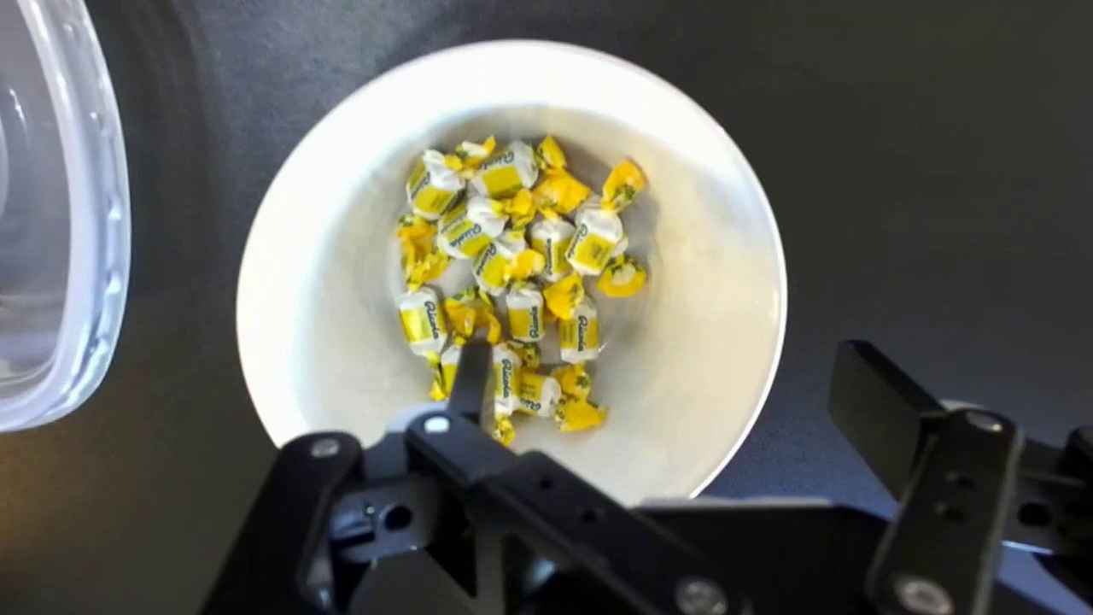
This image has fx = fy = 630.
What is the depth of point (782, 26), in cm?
23.9
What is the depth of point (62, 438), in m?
0.266
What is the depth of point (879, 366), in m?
0.141
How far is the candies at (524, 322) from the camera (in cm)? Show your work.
Actual size: about 2.2 cm
Endpoints: (524, 288), (524, 342)
Size in the image = 342 - 288 = 54 px
Depth = focal length * actual size / size in the image = 630 * 2.2 / 54 = 25.7 cm
